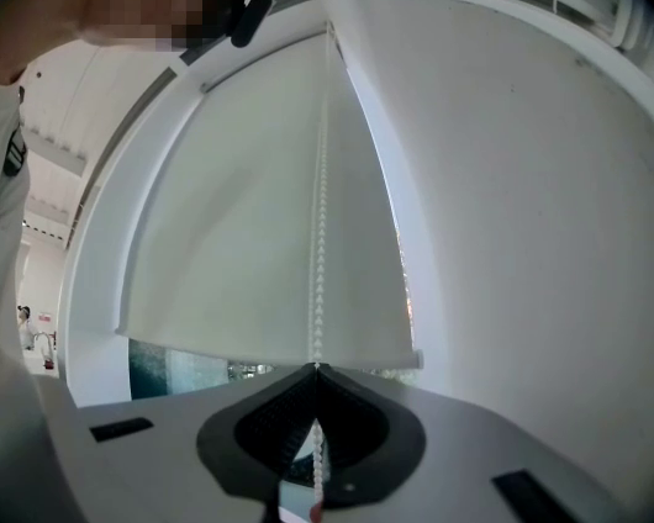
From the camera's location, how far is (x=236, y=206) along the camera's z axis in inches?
8.44

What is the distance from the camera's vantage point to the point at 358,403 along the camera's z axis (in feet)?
0.21

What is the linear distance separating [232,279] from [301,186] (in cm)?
13.5

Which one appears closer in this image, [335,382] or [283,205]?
[335,382]

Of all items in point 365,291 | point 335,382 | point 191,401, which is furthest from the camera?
point 365,291

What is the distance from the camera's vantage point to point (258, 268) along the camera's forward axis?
18.9 cm

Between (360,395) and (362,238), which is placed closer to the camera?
(360,395)

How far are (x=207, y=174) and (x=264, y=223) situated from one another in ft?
0.46

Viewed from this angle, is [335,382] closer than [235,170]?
Yes

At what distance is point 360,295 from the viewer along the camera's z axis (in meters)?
0.18

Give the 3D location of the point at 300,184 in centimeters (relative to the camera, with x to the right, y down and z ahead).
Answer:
(-3.2, -9.5, 21.9)

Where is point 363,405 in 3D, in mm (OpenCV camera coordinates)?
(15, 58, 63)

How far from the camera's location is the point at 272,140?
243mm

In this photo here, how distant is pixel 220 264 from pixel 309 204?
12.3 centimetres

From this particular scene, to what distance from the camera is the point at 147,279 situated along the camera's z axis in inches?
7.74

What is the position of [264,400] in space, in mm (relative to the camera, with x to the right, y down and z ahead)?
(-24, 54, 60)

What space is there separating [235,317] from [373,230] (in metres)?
0.17

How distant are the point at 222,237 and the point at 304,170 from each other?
0.13 m

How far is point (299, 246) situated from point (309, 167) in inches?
4.37

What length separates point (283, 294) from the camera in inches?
7.08

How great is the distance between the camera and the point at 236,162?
236 mm

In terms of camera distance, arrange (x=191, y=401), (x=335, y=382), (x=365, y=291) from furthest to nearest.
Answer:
(x=365, y=291)
(x=335, y=382)
(x=191, y=401)

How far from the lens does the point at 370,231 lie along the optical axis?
19.5 centimetres
